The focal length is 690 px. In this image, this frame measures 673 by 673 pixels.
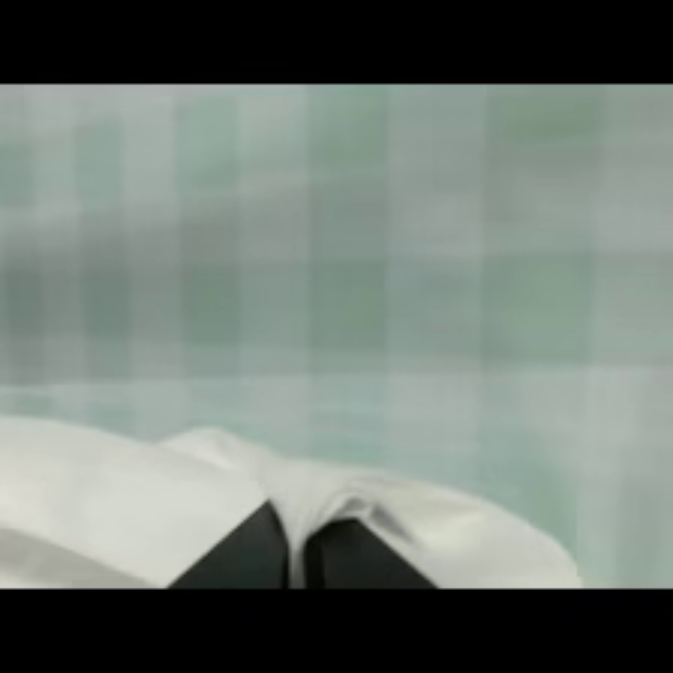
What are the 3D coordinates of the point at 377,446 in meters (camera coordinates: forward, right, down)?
(0.296, 0.036, 0.031)

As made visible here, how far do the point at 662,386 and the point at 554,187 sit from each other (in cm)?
7.7

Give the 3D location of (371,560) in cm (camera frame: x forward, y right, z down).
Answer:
(14.2, 1.6, 3.8)

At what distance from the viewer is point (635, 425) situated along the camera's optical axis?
23.6 cm

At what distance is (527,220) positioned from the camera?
24.7 cm

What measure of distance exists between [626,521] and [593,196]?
0.113m

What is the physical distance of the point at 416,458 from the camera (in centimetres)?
28.6

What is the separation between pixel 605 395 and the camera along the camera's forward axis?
0.240 meters

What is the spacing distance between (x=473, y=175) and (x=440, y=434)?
0.331 feet

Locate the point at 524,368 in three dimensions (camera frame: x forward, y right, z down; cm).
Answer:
(25.5, 8.6, -0.2)

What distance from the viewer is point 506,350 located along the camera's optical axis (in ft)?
0.847

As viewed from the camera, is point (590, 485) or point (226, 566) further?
point (590, 485)

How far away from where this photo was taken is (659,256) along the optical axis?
0.226m

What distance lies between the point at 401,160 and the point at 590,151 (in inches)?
2.77

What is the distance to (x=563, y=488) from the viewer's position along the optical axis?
253mm

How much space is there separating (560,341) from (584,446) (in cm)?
3.9

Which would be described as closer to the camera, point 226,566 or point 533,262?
point 226,566

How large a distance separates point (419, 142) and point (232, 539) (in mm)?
180

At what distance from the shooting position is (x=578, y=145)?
0.771 ft

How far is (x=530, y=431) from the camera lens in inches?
10.11
